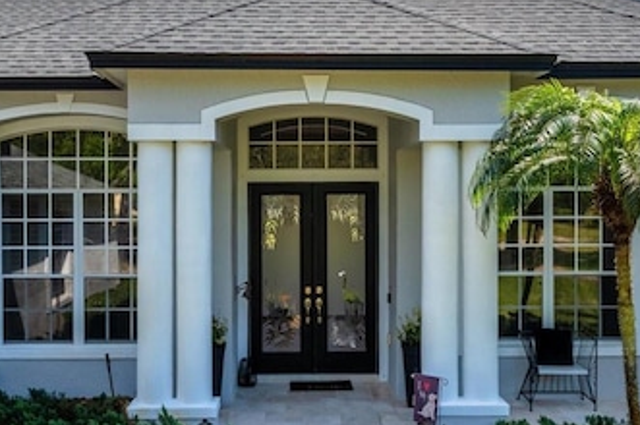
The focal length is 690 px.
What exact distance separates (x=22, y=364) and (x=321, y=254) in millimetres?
4299

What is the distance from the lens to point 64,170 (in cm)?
902

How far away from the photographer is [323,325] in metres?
10.1

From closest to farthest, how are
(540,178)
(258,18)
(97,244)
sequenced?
1. (540,178)
2. (258,18)
3. (97,244)

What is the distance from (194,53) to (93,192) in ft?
9.74

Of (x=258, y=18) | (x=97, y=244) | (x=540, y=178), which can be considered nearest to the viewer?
(x=540, y=178)

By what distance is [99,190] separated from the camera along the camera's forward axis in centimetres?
906

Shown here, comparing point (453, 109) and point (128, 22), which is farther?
point (128, 22)

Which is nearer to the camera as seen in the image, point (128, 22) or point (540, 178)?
point (540, 178)

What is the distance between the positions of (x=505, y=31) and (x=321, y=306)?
14.8 ft

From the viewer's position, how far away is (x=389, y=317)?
9.72 meters

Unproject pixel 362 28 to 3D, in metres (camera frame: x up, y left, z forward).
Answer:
(2.01, -0.46, 7.60)

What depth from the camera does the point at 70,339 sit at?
8.95 m

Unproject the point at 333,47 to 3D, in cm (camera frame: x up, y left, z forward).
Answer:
(170, -14, 719)

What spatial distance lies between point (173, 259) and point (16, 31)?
4907mm

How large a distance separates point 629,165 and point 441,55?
2.17 m

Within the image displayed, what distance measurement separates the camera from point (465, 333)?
7496mm

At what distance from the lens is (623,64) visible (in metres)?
8.19

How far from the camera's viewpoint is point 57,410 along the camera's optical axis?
722 centimetres

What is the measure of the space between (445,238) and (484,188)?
0.83 metres

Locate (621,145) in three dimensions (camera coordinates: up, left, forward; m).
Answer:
(0.58, -2.63, 6.10)

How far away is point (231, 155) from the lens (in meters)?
9.46

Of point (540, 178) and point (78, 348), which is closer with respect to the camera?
point (540, 178)
